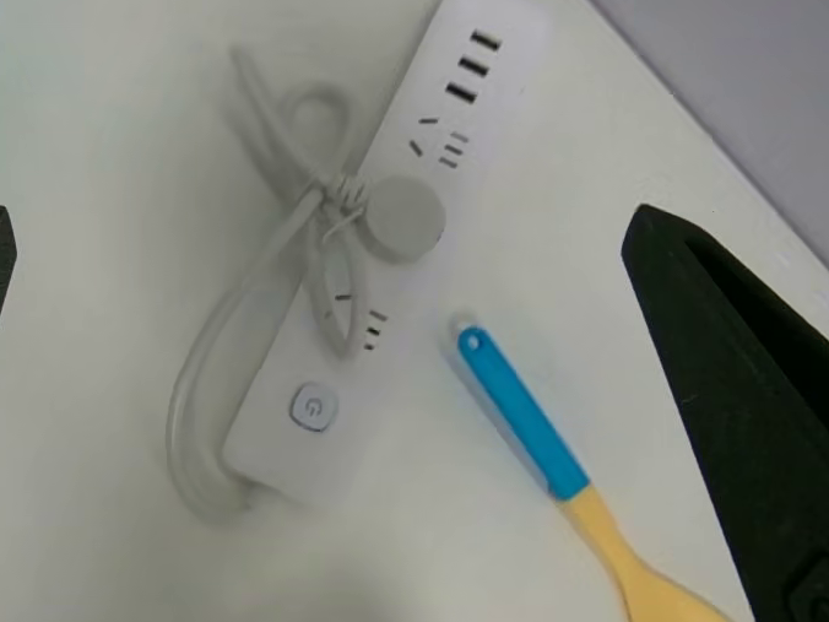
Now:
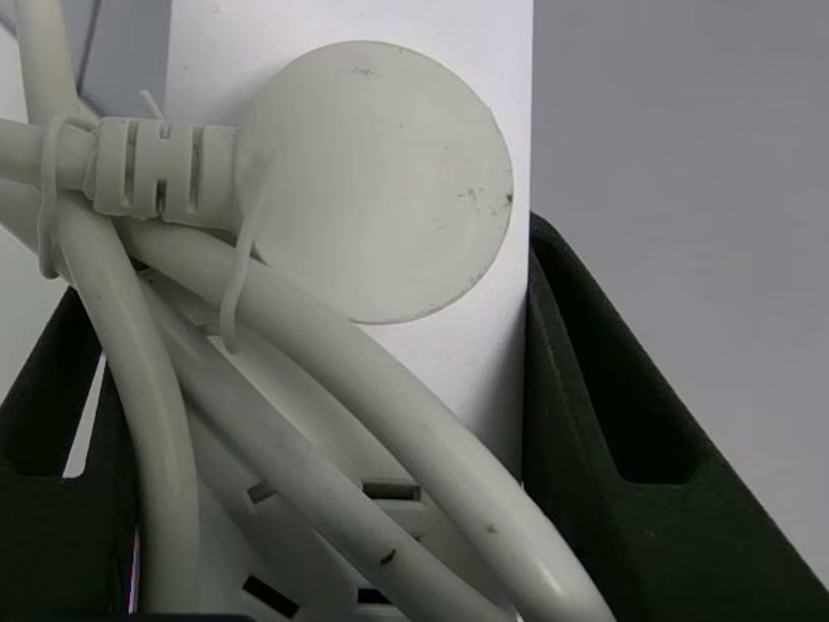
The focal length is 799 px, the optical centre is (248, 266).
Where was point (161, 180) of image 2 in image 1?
moved
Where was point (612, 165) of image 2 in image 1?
out of view
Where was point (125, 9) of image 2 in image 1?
out of view
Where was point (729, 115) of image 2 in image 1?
out of view
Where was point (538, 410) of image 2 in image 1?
on the gripper
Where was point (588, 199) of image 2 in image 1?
out of view
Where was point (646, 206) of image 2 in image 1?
out of view
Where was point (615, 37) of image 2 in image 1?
out of view
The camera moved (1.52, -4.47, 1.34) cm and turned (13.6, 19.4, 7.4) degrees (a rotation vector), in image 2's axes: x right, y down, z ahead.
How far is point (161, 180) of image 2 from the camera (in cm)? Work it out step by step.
Match in image 1: it moved, so can't triangulate
Estimated depth ≈ 9.2 cm
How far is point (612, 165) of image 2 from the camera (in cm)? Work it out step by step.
Match in image 1: out of view, so can't triangulate
Estimated depth ≈ 26.4 cm
